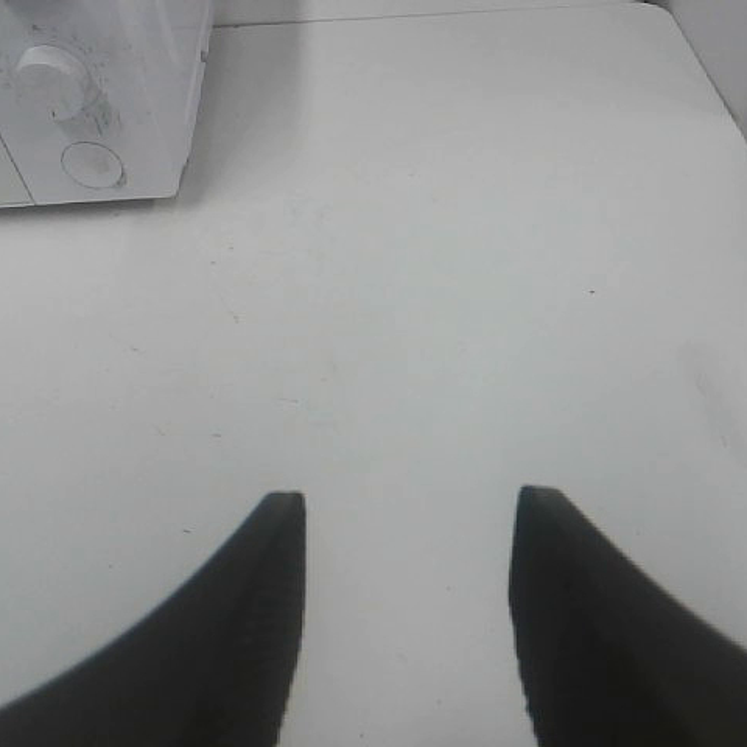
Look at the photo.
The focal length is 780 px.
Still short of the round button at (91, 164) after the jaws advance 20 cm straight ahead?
Yes.
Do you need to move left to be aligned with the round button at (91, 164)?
Yes.
